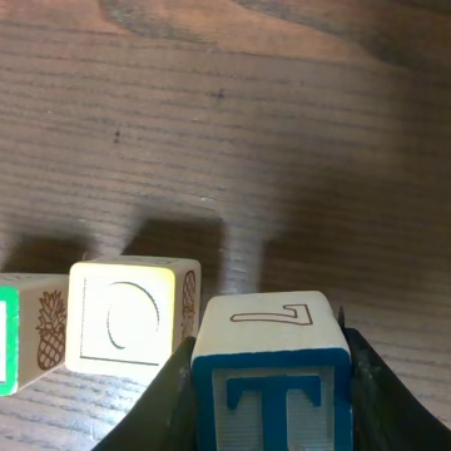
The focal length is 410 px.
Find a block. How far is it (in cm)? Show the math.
Location: (272, 361)
Endpoints: (192, 371), (350, 371)
Size in pixels = 350 - 192 = 158 px
True size ~ 3.0 cm
Distance = focal length * true size / size in pixels = 410 * 3.0 / 158 = 7.8 cm
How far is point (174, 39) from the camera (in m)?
0.140
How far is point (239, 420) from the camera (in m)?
0.078
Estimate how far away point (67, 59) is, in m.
0.143
